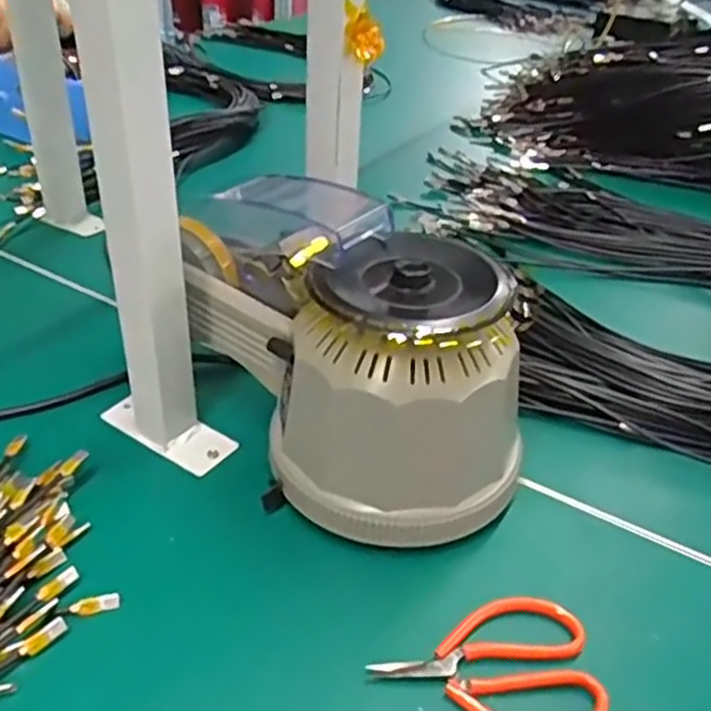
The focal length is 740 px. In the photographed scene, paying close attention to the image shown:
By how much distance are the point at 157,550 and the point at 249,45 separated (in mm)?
1247

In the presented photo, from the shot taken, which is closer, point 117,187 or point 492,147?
point 117,187

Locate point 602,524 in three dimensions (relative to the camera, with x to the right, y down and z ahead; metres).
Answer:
(0.157, 0.107, 0.470)

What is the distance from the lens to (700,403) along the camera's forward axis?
0.538m

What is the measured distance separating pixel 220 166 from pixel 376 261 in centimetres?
66.1

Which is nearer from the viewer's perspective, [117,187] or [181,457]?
[117,187]

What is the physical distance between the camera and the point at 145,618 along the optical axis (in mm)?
398

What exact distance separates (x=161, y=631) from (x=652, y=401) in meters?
0.370

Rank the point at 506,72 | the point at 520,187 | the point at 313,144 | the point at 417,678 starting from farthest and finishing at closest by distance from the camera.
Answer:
the point at 506,72 > the point at 520,187 > the point at 313,144 > the point at 417,678

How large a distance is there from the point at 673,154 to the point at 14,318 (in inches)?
33.59

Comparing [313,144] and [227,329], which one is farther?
[313,144]

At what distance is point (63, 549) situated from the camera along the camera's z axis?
1.413 ft

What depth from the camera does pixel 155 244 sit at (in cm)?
42.5

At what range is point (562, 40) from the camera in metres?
1.700

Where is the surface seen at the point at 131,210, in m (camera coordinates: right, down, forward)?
(-0.122, -0.079, 0.405)

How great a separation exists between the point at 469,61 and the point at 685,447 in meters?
1.160

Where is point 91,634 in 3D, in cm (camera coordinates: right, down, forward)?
(-13.8, 14.6, 38.8)

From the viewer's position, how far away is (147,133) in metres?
0.390

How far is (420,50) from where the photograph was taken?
1569 millimetres

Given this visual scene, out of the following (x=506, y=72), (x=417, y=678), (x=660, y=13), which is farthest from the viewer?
(x=660, y=13)

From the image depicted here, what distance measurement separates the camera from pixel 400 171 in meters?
0.957

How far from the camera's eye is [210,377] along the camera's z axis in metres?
0.535

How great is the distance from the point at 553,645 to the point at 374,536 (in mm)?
113
